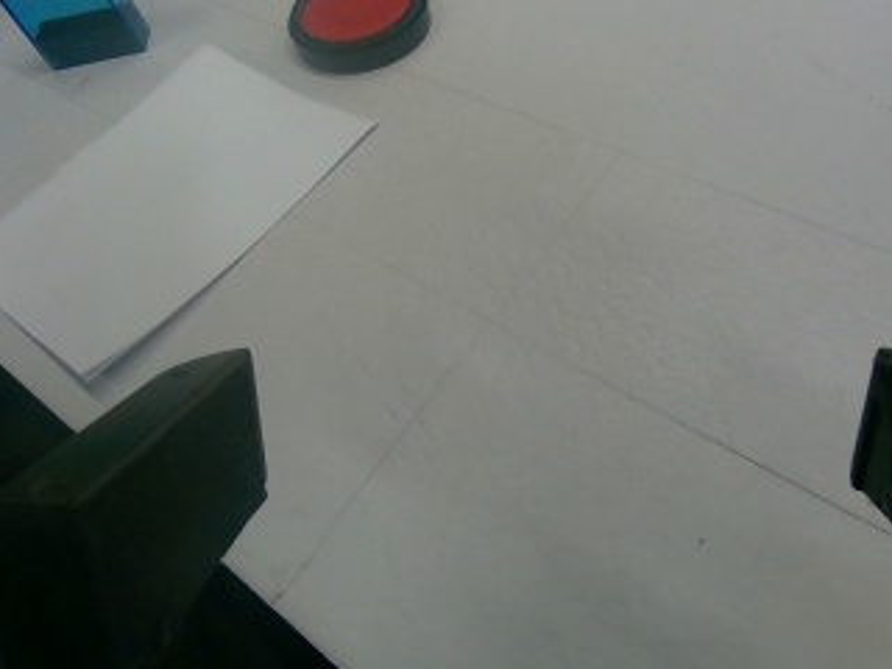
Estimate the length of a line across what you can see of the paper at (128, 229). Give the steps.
Physical span ≈ 14.8 cm
Edges: (19, 324), (290, 92)
Apparent span = √((290 − 19)² + (324 − 92)²) = 357 px
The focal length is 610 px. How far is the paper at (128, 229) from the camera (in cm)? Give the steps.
Distance = focal length × physical span / apparent span = 610 × 14.8 / 357 = 25.3 cm
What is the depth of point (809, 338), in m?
0.19
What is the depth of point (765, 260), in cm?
21.0
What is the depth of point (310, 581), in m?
0.17
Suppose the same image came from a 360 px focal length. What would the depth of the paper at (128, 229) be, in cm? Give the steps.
Distance = focal length × physical span / apparent span = 360 × 14.8 / 357 = 14.9 cm
